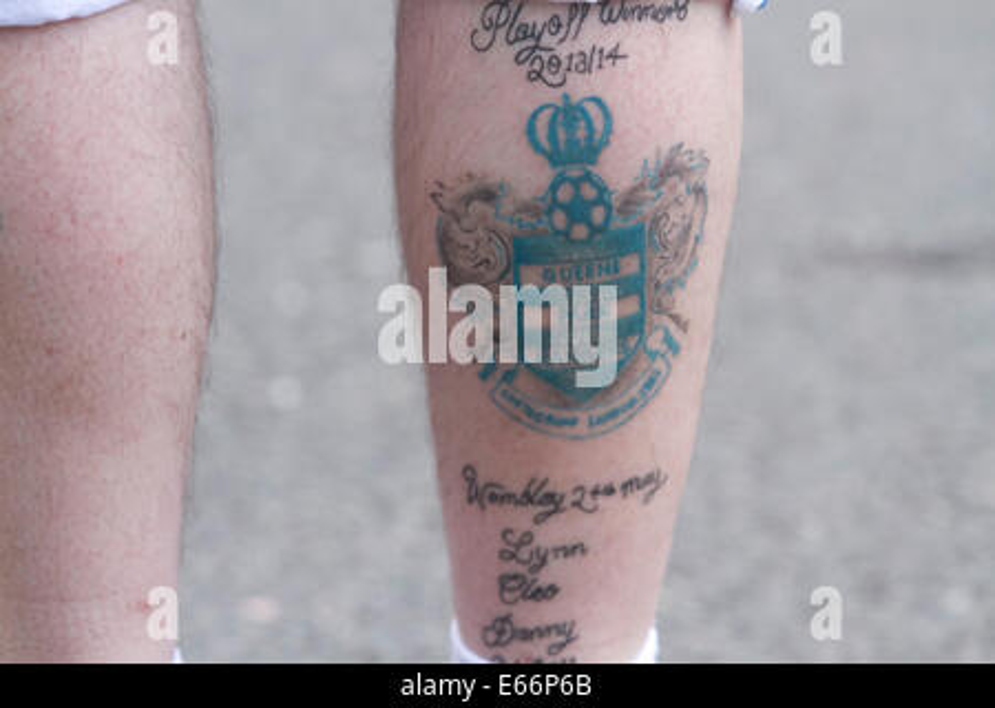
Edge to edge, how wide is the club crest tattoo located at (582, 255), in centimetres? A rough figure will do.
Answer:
About 9 cm, judging by the image.
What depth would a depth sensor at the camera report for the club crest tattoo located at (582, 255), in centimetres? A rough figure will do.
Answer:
Around 73 cm.
